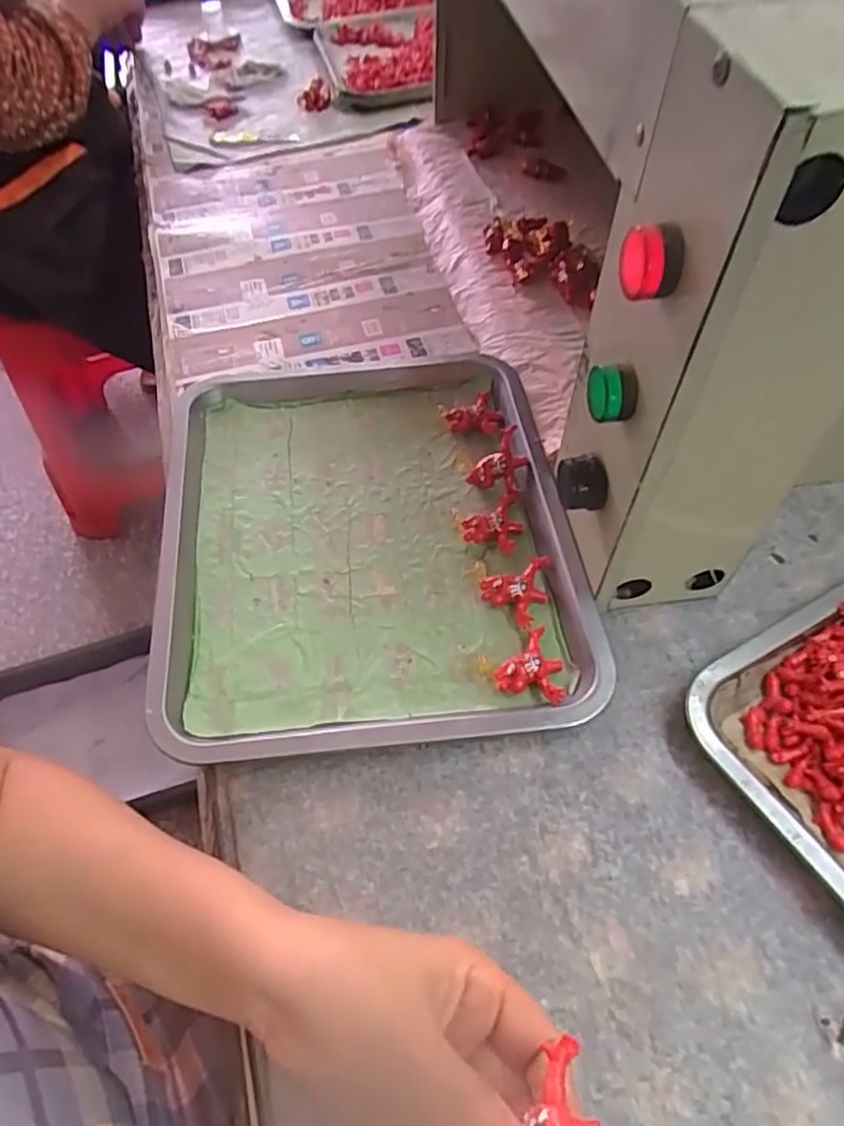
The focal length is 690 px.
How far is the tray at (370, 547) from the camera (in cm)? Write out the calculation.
Endpoints: (148, 664), (615, 664)
Physical span ≈ 31.4 cm
Span in the image = 615 − 148 = 467 px
Distance = focal length × physical span ÷ span in the image = 690 × 31.4 ÷ 467 = 46.4 cm
